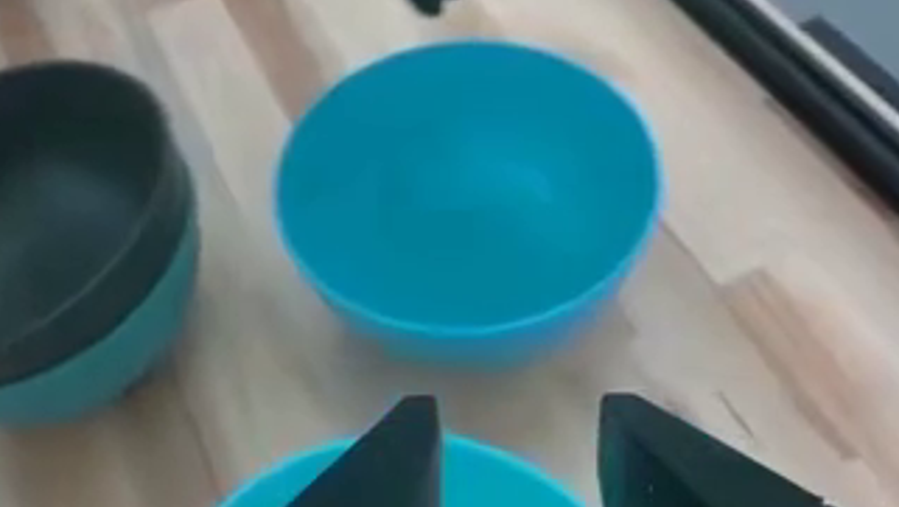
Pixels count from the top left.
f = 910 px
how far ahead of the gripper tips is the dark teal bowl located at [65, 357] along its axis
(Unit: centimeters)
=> 19.1
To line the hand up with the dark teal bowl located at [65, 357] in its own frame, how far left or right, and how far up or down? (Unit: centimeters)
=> left 13.9, down 8.5
